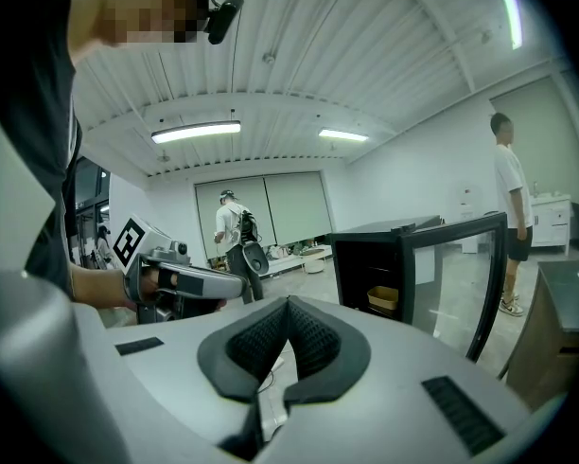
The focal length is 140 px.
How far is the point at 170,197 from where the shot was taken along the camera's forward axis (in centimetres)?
268.5

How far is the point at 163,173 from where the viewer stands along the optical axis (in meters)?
2.519

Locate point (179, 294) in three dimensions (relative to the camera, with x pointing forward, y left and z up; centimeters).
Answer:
(13.3, 12.6, -7.3)

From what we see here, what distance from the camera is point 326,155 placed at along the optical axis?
389.8 centimetres

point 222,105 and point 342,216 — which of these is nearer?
point 222,105

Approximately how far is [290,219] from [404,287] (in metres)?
3.582

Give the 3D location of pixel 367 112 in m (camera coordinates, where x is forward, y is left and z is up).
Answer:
(1.976, -1.482, 2.264)

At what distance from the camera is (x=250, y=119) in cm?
189.1

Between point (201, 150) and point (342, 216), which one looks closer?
point (201, 150)

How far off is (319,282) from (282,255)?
1337mm

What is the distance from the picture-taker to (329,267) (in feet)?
10.750

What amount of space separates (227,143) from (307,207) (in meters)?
2.607

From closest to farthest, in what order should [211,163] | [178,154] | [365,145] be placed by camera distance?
[178,154], [211,163], [365,145]

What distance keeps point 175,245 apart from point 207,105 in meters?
2.289

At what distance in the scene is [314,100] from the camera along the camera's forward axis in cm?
167.0

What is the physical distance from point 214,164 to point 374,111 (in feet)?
12.110

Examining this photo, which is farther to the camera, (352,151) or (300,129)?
(352,151)

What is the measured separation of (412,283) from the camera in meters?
0.293

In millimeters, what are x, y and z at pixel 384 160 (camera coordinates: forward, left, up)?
(3050, -2498, 1858)

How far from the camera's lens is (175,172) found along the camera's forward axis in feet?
8.865

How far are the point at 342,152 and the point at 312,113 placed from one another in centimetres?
225.4

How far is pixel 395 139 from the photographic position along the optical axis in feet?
8.511

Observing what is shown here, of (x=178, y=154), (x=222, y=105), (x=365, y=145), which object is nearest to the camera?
(x=222, y=105)
